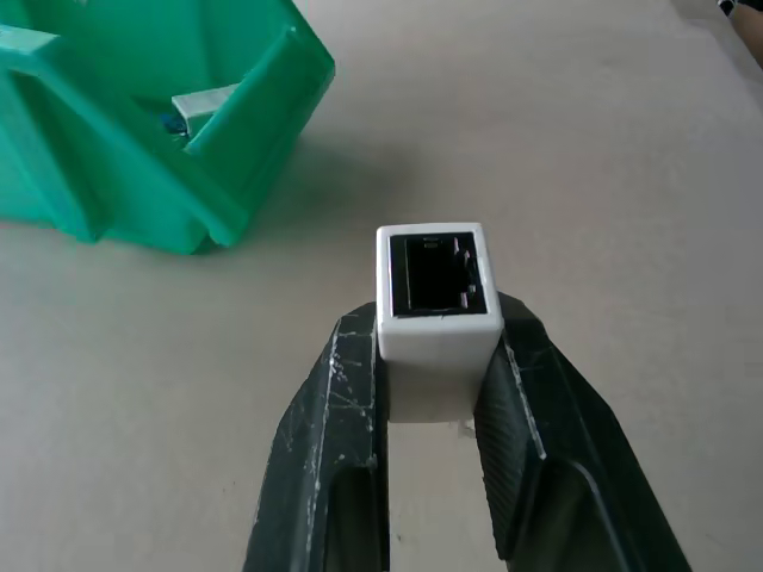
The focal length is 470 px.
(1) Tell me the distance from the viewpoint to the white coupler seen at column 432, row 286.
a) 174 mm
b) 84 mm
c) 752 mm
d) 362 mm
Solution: b) 84 mm
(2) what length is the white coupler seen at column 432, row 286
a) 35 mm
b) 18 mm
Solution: a) 35 mm
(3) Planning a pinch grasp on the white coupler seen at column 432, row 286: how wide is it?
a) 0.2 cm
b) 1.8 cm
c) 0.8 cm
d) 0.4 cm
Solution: b) 1.8 cm
